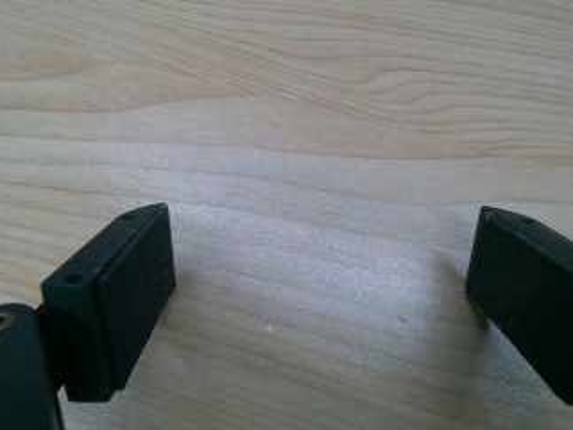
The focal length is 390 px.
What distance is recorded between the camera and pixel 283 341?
0.318 feet

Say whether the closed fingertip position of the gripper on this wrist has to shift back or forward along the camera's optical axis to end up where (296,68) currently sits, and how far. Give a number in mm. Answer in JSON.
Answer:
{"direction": "forward", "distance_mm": 25}

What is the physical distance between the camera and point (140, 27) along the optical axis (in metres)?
0.148

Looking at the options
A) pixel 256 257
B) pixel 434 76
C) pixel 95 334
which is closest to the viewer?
pixel 95 334

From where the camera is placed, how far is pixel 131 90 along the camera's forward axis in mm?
134

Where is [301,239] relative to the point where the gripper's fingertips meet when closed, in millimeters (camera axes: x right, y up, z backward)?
(-5, 0, 4)

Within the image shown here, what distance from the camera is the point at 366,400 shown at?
91 mm

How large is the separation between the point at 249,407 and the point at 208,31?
0.129 m

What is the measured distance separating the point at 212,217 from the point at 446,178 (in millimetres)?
71

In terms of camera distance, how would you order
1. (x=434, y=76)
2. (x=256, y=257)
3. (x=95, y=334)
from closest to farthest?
(x=95, y=334)
(x=256, y=257)
(x=434, y=76)

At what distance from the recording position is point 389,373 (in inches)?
3.68

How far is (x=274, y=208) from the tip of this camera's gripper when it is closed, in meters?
0.015

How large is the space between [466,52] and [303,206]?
0.290 ft

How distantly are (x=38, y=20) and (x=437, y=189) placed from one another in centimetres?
16.0

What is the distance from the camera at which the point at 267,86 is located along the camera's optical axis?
13.4cm

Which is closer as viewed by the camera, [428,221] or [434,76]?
[428,221]

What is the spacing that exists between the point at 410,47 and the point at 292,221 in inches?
3.29

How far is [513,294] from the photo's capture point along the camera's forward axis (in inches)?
2.97

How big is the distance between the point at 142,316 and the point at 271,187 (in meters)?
0.055

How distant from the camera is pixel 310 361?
95 millimetres

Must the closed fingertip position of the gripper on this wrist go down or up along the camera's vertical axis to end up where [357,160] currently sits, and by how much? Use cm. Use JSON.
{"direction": "up", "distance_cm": 2.3}

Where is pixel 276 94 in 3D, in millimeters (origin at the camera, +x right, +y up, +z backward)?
(-3, 41, -133)

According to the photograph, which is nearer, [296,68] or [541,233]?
[541,233]

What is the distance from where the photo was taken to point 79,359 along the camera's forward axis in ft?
0.204

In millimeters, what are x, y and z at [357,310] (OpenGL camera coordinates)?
(18, -25, -100)

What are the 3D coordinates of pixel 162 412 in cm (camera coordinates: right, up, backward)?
(-2.9, -4.6, -9.1)

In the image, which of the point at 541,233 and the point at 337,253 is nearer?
the point at 541,233
